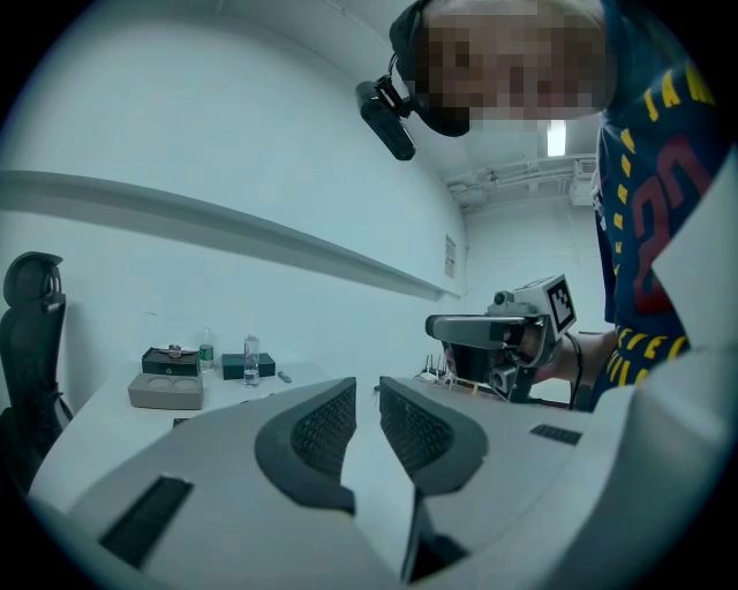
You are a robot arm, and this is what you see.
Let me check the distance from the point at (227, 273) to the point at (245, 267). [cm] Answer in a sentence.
Measured point to point, the point at (227, 273) and the point at (245, 267) are 8.9cm apart.
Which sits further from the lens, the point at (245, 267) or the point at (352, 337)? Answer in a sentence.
Of the point at (352, 337) and the point at (245, 267), the one with the larger depth is the point at (352, 337).
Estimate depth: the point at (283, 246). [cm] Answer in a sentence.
The distance from the camera to the point at (283, 246) is 88.2cm.
